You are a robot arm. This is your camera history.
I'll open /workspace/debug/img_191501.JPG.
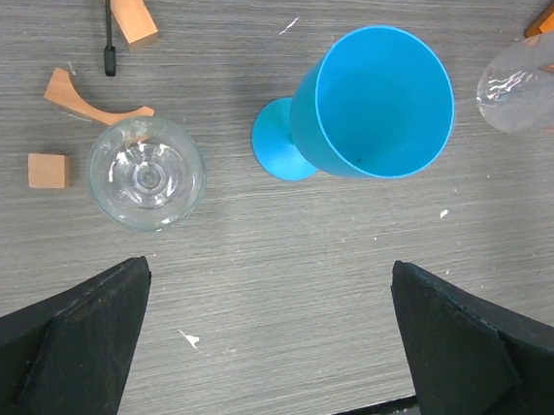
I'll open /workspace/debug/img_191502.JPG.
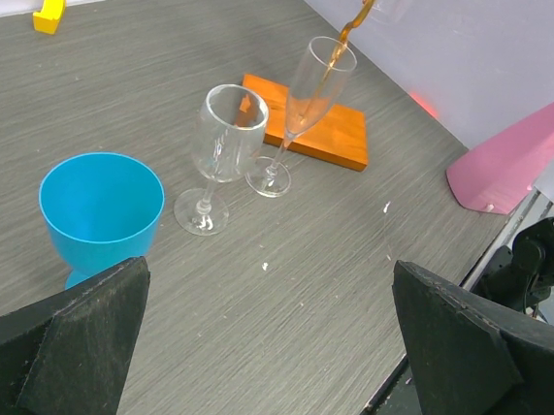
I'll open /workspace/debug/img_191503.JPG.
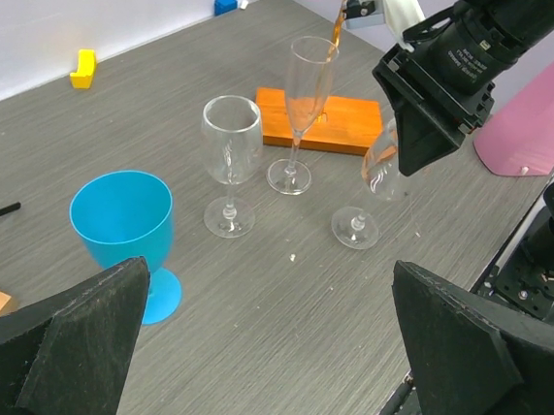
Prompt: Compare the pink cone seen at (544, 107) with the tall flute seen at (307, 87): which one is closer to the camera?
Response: the tall flute

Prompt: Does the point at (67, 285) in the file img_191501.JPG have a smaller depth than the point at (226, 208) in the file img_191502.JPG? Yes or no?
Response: yes

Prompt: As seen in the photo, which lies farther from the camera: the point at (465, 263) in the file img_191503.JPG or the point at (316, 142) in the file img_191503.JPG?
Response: the point at (316, 142) in the file img_191503.JPG

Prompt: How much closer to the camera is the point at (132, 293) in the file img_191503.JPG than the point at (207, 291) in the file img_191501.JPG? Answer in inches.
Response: 9.4 inches

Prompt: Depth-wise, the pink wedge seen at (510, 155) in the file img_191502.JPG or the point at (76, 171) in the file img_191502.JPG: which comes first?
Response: the point at (76, 171) in the file img_191502.JPG

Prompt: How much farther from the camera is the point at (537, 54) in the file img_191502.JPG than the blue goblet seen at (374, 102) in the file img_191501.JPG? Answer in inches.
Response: 16.0 inches

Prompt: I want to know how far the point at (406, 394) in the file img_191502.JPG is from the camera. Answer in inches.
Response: 18.8 inches

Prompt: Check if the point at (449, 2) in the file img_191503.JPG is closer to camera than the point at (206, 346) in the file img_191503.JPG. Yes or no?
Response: no

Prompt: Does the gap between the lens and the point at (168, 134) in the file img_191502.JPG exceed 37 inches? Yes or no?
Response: no

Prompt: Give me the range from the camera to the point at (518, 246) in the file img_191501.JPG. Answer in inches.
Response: 18.4 inches

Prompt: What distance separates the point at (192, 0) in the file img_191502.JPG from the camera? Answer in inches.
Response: 30.4 inches

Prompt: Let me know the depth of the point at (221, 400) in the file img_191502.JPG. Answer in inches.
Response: 16.0 inches

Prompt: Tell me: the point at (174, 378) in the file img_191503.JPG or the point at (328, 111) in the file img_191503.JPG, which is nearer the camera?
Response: the point at (174, 378) in the file img_191503.JPG

